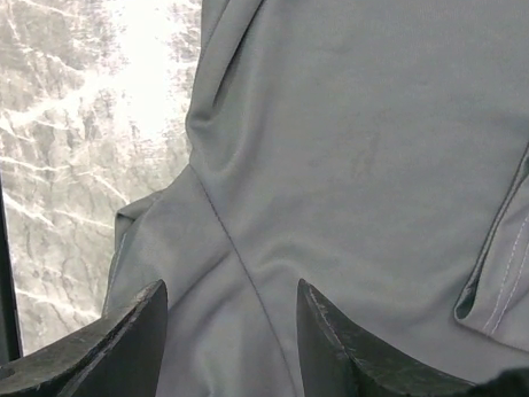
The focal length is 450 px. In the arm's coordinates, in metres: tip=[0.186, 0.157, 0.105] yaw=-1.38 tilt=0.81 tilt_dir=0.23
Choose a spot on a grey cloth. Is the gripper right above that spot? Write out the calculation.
Grey cloth: at (372, 101)
Where the gripper would land: (245, 258)
Offset right in the picture ≈ 0.066 m
Offset up in the picture ≈ 0.083 m
Picture right, in the arm's axes = (cos(yaw), sin(yaw)) = (cos(-1.38), sin(-1.38)) = (0.190, -0.982)
Picture up, in the arm's axes = (-sin(yaw), cos(yaw)) = (0.982, 0.190)
Move = offset right * picture right + offset up * picture up = 0.066 * (0.190, -0.982) + 0.083 * (0.982, 0.190) = (0.094, -0.049) m
Target = tip + move = (0.186, 0.157) + (0.094, -0.049) = (0.280, 0.108) m
Distance to move = sqrt(0.094^2 + (-0.049)^2) = 0.106 m
Lined up (within 0.02 m)? 0.106 >= 0.02, so no
